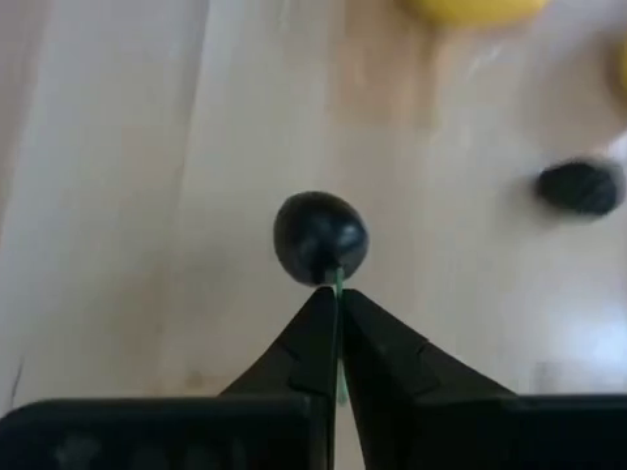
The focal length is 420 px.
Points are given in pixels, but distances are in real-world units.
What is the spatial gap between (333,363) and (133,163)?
93 mm

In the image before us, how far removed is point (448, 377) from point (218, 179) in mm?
95

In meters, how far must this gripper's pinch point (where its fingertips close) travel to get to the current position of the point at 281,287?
0.031

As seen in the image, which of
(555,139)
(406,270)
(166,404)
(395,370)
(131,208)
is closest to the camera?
(166,404)

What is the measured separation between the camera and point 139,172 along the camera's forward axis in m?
0.128

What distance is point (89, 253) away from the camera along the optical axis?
121 millimetres

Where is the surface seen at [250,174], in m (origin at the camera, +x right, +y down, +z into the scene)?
(-0.021, -0.020, 0.137)

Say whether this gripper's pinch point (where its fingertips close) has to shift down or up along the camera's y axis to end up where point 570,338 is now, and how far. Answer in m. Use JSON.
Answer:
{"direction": "down", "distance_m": 0.021}

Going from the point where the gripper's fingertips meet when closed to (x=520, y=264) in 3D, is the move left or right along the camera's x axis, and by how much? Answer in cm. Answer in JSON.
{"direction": "right", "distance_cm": 6.8}

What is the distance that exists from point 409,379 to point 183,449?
37 millimetres

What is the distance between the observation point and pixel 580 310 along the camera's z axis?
16.3cm

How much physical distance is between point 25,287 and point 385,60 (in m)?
0.139

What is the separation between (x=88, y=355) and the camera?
0.117 m

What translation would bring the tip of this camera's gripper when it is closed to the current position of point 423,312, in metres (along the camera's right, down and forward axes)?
(0.029, 0.008, 0.036)

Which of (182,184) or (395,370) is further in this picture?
(182,184)

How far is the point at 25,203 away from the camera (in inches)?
4.67

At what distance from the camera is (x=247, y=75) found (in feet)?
0.467

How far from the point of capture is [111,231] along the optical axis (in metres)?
0.124

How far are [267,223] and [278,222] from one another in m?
0.024

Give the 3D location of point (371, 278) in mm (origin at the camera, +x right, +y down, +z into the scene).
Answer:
(19, 15, 143)

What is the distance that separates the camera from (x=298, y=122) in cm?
14.4

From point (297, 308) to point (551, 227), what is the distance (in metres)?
0.105

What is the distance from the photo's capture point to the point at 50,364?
114 mm

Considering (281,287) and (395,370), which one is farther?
(281,287)

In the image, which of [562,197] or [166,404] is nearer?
[166,404]

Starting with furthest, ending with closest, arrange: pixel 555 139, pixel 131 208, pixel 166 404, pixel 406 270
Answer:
pixel 555 139
pixel 406 270
pixel 131 208
pixel 166 404

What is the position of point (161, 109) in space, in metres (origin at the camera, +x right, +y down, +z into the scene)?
(-0.048, -0.040, 0.133)
